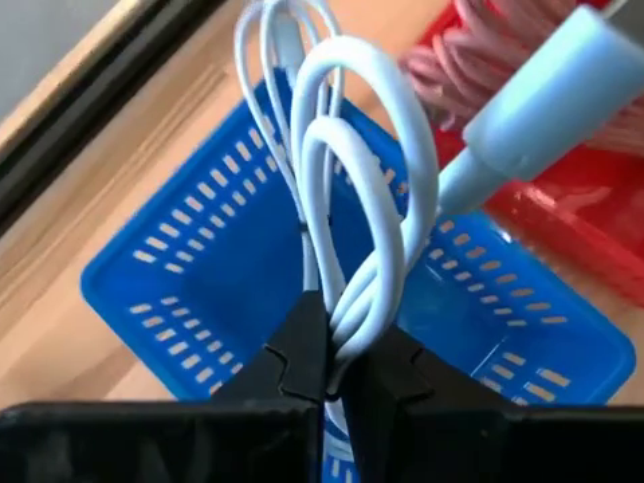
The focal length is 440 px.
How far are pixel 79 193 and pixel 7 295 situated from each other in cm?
6.2

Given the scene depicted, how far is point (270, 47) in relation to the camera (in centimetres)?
14.2

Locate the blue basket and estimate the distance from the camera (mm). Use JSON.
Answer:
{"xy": [207, 270], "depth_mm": 191}

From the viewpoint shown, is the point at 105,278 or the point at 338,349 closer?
the point at 338,349

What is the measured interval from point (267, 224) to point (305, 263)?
2.8cm

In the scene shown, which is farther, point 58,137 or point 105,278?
point 58,137

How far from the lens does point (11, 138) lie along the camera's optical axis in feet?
0.65

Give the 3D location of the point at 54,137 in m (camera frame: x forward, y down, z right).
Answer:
(0.199, -0.050, -0.129)

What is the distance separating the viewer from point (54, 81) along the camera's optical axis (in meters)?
0.20

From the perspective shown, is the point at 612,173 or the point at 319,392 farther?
the point at 612,173

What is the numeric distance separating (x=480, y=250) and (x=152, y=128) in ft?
0.53

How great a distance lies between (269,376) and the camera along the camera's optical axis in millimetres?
64

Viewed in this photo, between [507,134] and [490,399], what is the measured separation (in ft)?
0.17

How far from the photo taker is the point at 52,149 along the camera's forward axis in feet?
0.66

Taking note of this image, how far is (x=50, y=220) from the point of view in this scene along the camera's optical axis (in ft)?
0.68

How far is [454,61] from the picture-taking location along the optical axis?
138 mm

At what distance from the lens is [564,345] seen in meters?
0.16

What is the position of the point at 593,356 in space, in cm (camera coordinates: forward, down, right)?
(14.7, 3.7, 8.8)
